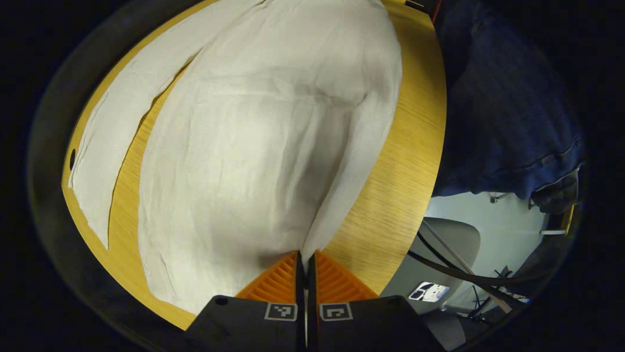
1. Please tell me the depth of the wooden desk located at x=400, y=197 as seen from the camera. Measure in millimeters.
From the viewpoint of this photo, the wooden desk located at x=400, y=197 is 146 millimeters away.
2. What's the distance between the wooden desk located at x=400, y=197 and the cream trousers located at x=260, y=137 (millimeters)?
The Euclidean distance from the wooden desk located at x=400, y=197 to the cream trousers located at x=260, y=137 measures 129 millimeters.
3. is the cream trousers located at x=260, y=137 closer than 200 millimeters to the camera
yes
4. In terms of depth, which comes first from the camera: pixel x=367, y=218 or pixel x=272, y=297?
Comparing pixel x=367, y=218 and pixel x=272, y=297, the smaller distance from the camera belongs to pixel x=272, y=297.
